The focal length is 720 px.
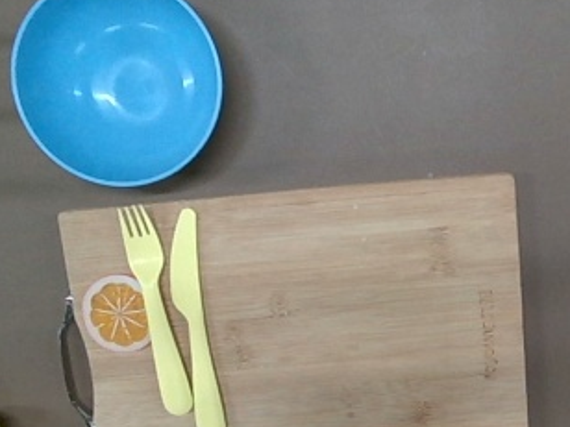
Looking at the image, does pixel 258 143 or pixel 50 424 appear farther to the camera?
pixel 50 424

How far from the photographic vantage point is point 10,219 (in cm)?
56.8

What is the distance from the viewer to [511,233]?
50.5 centimetres

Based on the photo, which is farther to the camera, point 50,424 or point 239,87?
point 50,424

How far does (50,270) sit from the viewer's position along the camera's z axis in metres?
0.568

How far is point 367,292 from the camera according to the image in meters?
0.523

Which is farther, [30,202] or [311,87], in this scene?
[30,202]

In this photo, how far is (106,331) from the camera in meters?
0.550

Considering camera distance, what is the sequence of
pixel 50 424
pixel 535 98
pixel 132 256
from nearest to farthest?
pixel 535 98
pixel 132 256
pixel 50 424

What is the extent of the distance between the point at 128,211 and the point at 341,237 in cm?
15.3

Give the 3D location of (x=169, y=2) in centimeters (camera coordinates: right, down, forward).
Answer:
(-7.3, -13.7, 50.2)

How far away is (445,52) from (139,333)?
11.90 inches

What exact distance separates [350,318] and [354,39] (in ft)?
0.661

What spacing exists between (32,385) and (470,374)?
337mm

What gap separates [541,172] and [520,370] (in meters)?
0.149

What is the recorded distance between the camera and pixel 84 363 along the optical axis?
0.571m

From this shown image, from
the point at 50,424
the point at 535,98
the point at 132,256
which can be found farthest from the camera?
the point at 50,424

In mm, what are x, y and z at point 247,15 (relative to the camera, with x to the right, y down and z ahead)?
(-24, -139, 530)

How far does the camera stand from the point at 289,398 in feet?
1.770

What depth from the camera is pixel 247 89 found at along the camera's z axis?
21.07 inches

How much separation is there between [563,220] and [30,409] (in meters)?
0.434

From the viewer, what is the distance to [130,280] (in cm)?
54.4

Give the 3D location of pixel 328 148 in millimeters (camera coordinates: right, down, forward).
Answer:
(33, -47, 531)
